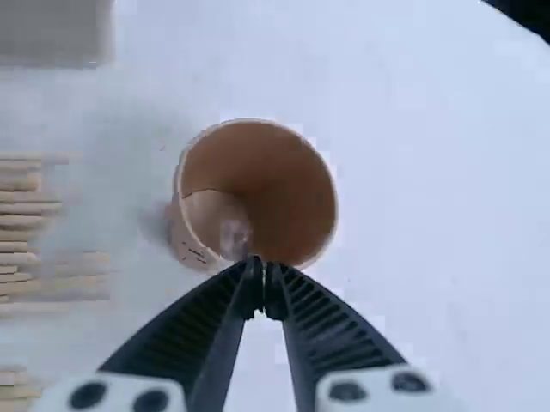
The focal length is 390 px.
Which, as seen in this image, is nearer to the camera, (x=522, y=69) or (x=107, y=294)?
(x=107, y=294)

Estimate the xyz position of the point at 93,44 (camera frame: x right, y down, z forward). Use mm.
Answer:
(-105, -93, 232)

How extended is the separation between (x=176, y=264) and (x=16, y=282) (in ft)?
0.270

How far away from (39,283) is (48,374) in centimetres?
4.7

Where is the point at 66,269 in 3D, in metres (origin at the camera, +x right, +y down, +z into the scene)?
(-0.111, 0.037, 0.213)

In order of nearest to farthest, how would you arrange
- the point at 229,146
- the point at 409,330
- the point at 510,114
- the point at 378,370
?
the point at 378,370, the point at 229,146, the point at 409,330, the point at 510,114

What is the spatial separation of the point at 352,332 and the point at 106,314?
170 millimetres

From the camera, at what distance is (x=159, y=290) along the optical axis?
9.11 inches

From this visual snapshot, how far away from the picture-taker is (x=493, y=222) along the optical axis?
366mm

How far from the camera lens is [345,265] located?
0.288m

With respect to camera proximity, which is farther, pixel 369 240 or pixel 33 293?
pixel 369 240

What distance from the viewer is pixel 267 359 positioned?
250mm

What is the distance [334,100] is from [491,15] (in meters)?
0.268

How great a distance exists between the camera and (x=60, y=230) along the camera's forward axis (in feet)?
0.707

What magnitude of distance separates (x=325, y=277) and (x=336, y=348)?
0.642 feet

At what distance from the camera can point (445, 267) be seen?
328mm

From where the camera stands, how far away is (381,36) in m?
0.358

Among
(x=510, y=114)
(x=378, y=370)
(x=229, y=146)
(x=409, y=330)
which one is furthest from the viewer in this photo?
(x=510, y=114)

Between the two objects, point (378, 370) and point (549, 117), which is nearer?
point (378, 370)

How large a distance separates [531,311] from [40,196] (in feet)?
1.347

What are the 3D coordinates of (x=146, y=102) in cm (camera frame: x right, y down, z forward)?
(-8.0, -6.3, 25.1)

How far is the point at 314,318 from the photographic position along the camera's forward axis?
3.83 inches

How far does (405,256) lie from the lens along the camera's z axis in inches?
12.33
